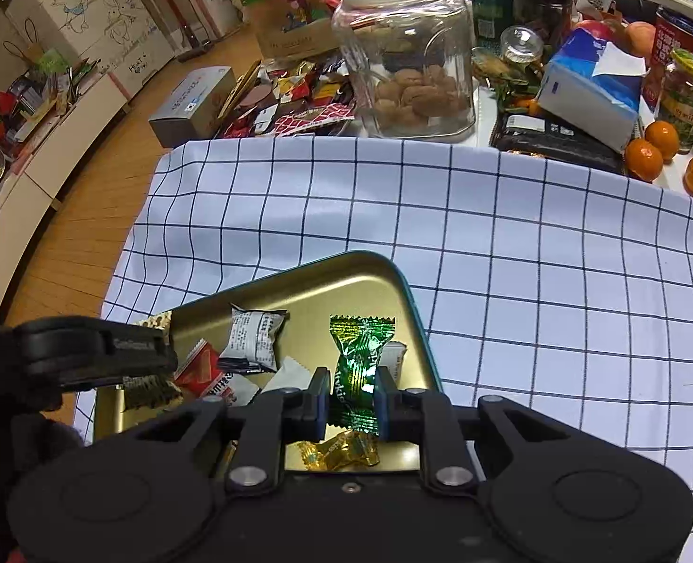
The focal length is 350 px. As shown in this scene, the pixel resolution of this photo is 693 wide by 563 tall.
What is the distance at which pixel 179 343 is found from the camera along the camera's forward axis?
0.313 meters

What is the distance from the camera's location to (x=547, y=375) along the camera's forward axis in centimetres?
21.7

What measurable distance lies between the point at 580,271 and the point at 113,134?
2.081 metres

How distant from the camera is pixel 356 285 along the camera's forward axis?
0.292m

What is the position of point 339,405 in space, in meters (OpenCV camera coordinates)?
(-0.003, 0.050, 0.135)

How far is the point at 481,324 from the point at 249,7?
54.2 cm

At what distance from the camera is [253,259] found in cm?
33.0

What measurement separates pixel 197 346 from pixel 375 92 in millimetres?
294

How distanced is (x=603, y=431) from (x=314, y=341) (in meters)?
0.236

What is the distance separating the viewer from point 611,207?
9.43 inches

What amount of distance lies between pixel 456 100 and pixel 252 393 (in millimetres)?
335

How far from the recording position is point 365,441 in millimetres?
221

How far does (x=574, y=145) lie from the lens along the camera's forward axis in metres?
0.270

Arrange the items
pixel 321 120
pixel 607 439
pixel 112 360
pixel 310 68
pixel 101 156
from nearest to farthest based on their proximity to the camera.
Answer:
1. pixel 112 360
2. pixel 607 439
3. pixel 321 120
4. pixel 310 68
5. pixel 101 156

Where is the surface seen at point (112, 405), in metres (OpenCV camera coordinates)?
(-0.239, 0.124, 0.284)

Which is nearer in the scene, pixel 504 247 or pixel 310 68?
pixel 504 247

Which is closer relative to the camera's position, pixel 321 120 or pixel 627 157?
pixel 627 157

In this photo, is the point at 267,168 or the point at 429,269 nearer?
the point at 429,269

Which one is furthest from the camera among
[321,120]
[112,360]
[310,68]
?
[310,68]

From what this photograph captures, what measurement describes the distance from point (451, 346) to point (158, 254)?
324 mm

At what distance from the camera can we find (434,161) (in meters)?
0.280

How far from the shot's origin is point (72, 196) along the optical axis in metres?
1.295

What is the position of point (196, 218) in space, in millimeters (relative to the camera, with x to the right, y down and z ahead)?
(-152, -65, 332)
